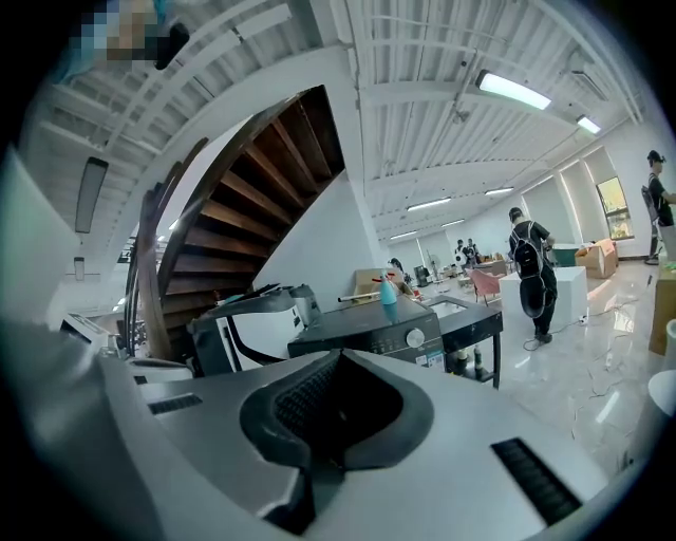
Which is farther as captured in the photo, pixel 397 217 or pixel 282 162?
pixel 397 217

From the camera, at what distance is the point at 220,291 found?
166.7 cm

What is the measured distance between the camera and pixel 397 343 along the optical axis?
51.6cm

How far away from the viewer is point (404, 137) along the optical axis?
1695 mm

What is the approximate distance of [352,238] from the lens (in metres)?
2.054

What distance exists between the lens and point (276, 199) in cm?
163.4

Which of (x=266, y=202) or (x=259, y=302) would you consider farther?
(x=266, y=202)

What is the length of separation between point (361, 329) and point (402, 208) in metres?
4.548

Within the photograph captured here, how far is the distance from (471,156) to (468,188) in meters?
1.639

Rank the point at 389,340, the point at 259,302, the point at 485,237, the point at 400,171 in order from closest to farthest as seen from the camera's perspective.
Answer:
1. the point at 389,340
2. the point at 259,302
3. the point at 400,171
4. the point at 485,237

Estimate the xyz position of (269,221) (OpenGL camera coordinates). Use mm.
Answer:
(-849, 614, -1791)

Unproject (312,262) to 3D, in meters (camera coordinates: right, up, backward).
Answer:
(-0.366, 0.123, -2.064)

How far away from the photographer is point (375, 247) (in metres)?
2.342

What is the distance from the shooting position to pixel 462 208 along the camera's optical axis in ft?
14.715

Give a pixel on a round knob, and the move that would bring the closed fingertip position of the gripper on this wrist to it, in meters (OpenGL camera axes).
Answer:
(415,339), offset (0.267, -0.180, -0.388)

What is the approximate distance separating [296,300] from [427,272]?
5.303 m

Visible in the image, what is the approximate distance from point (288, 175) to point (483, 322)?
2145 mm

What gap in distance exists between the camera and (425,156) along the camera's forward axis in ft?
7.092
